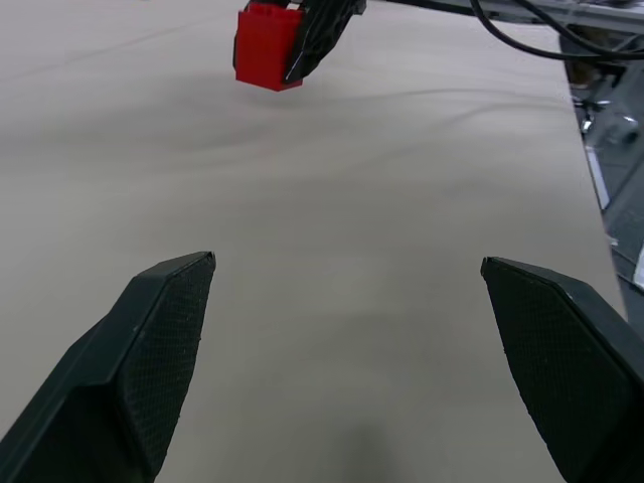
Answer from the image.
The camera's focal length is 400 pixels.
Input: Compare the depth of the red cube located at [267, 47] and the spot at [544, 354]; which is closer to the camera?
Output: The spot at [544, 354], it seems.
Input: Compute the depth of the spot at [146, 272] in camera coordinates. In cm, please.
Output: Estimated at 7.9 cm.
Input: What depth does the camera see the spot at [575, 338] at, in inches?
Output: About 2.7 in.
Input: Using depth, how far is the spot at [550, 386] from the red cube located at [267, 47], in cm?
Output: I'd say 24.3 cm.
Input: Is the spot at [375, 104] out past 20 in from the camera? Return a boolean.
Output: false
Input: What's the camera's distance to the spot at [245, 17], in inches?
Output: 9.5 in or so.
